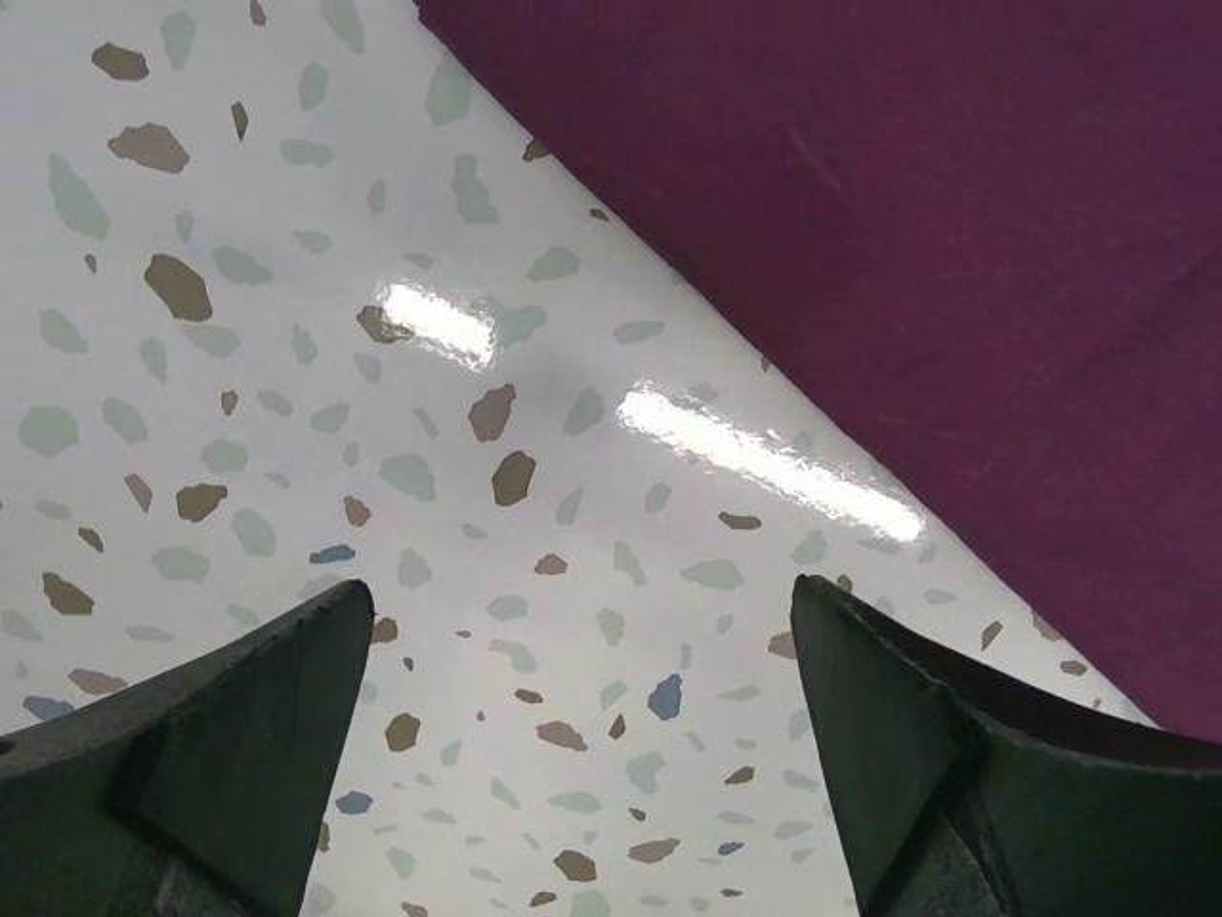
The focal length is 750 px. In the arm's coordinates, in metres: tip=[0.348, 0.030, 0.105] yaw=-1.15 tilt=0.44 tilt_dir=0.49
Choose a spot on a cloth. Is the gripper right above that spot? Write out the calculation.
Cloth: at (917, 249)
Where the gripper would land: (602, 429)
Offset right in the picture ≈ 0.088 m
Offset up in the picture ≈ 0.056 m
Picture right, in the arm's axes = (cos(yaw), sin(yaw)) = (cos(-1.15), sin(-1.15)) = (0.408, -0.913)
Picture up, in the arm's axes = (-sin(yaw), cos(yaw)) = (0.913, 0.408)
Move = offset right · picture right + offset up · picture up = 0.088 · (0.408, -0.913) + 0.056 · (0.913, 0.408) = (0.087, -0.057) m
New position = tip + move = (0.348, 0.030) + (0.087, -0.057) = (0.435, -0.027) m
Length of the move = √(0.087² + (-0.057)²) = 0.104 m
Lined up (within 0.02 m)? 0.104 ≥ 0.02, so no
